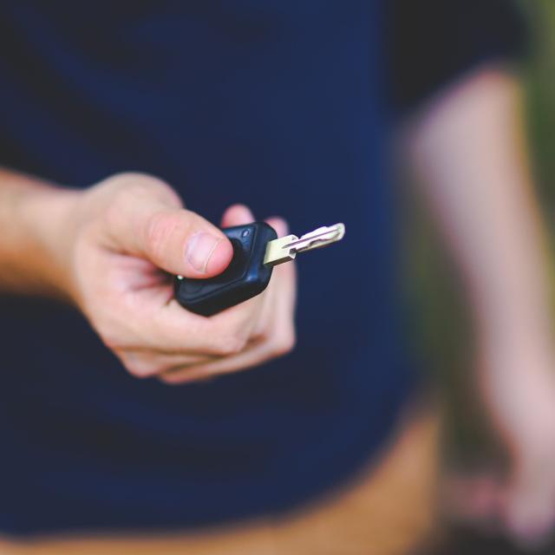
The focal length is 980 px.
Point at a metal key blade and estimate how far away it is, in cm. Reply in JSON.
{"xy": [302, 244], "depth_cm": 37.7}
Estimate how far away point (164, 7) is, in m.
0.537
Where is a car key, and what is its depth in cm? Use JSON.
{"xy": [249, 265], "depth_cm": 38.9}
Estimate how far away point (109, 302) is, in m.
0.424
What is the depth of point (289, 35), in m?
0.574
